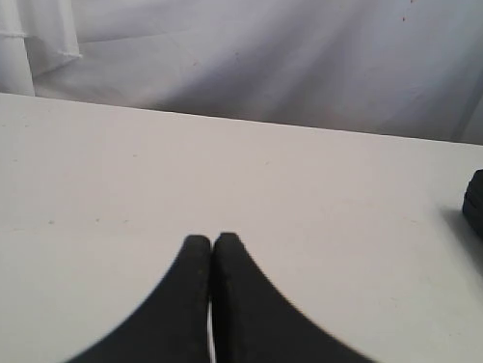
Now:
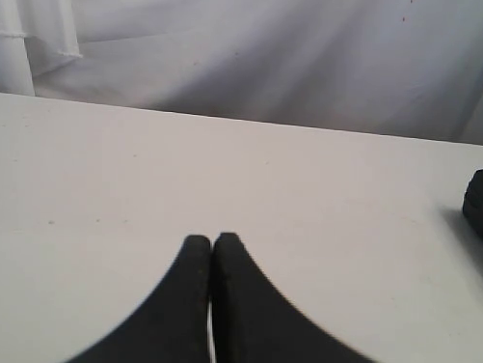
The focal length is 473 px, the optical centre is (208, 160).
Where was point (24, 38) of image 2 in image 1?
[24, 38]
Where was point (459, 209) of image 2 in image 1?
[459, 209]
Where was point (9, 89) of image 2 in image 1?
[9, 89]
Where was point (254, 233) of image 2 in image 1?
[254, 233]
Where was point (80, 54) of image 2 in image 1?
[80, 54]
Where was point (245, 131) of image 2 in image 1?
[245, 131]
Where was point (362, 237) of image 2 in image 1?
[362, 237]
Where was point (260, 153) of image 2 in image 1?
[260, 153]
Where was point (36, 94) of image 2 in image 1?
[36, 93]
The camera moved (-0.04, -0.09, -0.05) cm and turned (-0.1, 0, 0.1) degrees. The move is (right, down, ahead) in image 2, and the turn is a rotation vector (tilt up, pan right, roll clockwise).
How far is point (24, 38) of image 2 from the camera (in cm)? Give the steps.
Same point in image 1: (24, 38)
Lens distortion: small
Corrected for the turn = (24, 38) rotated by (0.1, 0, -0.1) degrees = (24, 37)
Disparity in y = 37 − 38 = -1 px, too small to triangulate
Depth by eye ≈ 76.1 cm
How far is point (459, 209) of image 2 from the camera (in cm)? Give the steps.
Same point in image 1: (459, 209)
Lens distortion: small
Corrected for the turn = (459, 209) rotated by (0.1, 0, -0.1) degrees = (459, 208)
Disparity in y = 208 − 209 = -1 px, too small to triangulate
Depth by eye ≈ 51.4 cm
